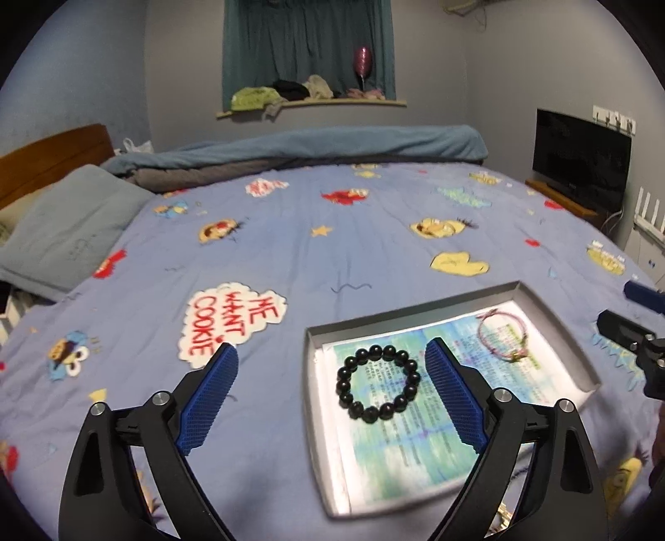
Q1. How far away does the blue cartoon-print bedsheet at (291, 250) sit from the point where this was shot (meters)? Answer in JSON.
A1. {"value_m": 0.459}

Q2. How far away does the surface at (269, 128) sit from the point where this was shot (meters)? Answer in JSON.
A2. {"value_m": 1.834}

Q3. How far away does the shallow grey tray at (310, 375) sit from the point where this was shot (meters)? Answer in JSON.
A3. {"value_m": 0.235}

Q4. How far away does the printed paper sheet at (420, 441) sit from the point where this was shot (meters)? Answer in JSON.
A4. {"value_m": 0.180}

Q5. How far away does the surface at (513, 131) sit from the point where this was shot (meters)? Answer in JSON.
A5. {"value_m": 1.365}

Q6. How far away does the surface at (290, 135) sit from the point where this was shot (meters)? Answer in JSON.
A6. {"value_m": 0.954}

